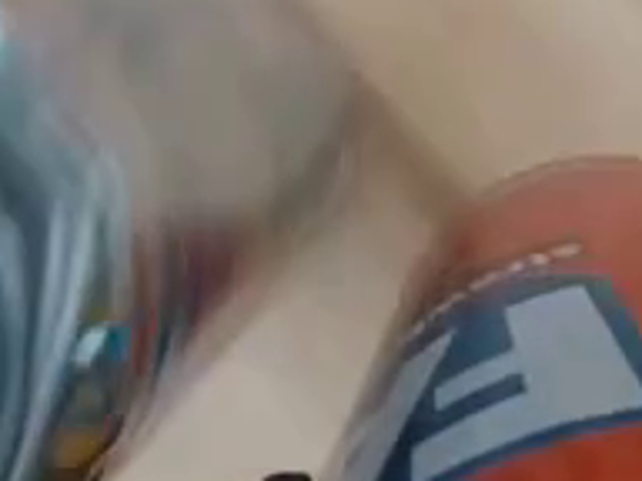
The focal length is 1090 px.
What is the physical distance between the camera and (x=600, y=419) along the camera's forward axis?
65mm

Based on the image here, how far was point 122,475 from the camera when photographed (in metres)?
0.209

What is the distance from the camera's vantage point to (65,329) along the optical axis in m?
0.066

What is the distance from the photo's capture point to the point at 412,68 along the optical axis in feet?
0.615

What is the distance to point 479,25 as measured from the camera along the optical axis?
0.605 ft

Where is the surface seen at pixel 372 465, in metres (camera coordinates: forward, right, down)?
(0.078, 0.004, 0.016)

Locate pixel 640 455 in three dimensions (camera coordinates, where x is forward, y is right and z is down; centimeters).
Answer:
(6.0, 1.8, 1.2)

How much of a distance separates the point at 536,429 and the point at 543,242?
0.041m

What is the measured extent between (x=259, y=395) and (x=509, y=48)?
0.077 metres

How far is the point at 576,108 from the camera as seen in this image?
184 mm

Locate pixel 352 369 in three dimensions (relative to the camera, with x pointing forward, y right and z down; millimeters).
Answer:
(199, 6, 23)

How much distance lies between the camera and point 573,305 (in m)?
0.085

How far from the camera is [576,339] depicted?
0.078 meters

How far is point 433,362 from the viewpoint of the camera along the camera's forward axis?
88 millimetres
